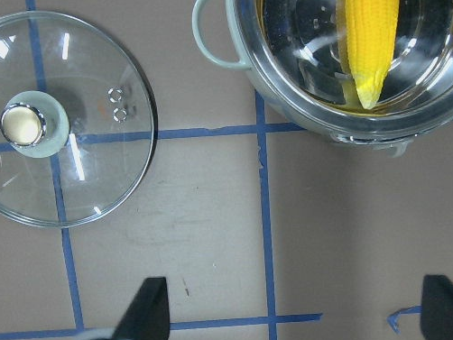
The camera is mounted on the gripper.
Quick one: lateral offset from the jaws to the lid at column 62, row 110? Measure in cm. Tell me briefly. -> Roughly 22.8 centimetres to the left for the lid at column 62, row 110.
Along the line the hand is pointing, how far ahead of the fingertips does the lid at column 62, row 110 lie? Measure in cm. Tell me briefly. -> 29.5 centimetres in the pointing direction.
Tell me whether the hand should shift up or down, as the wrist camera sees it, to point at the lid at column 62, row 110. Tell me briefly. -> Shift up, then it points at the lid at column 62, row 110.
